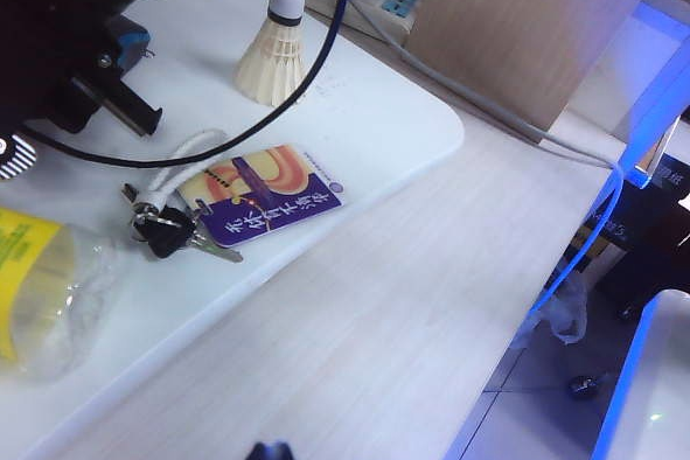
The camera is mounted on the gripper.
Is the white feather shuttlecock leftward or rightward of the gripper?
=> left
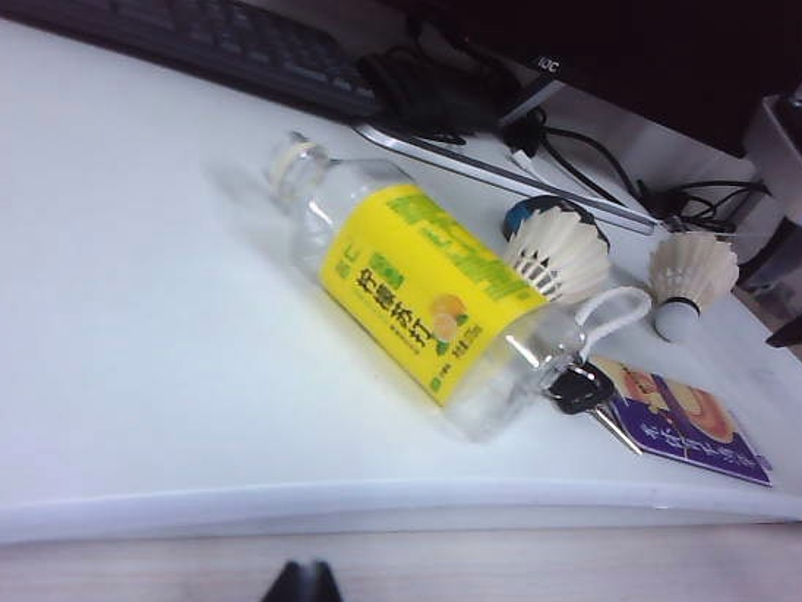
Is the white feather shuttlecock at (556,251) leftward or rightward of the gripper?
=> right
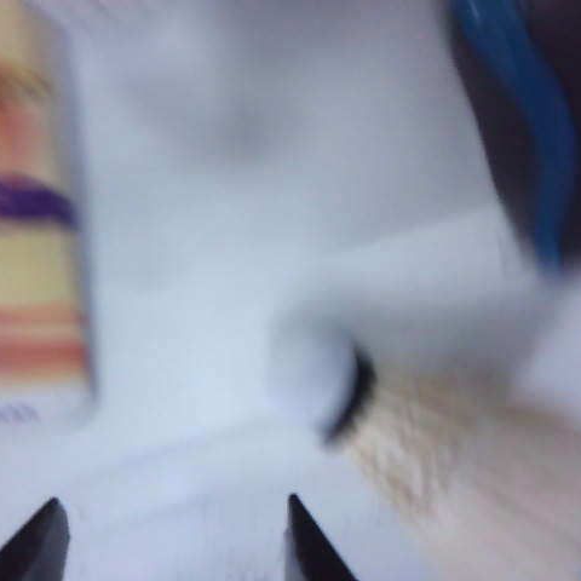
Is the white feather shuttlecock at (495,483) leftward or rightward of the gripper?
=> right
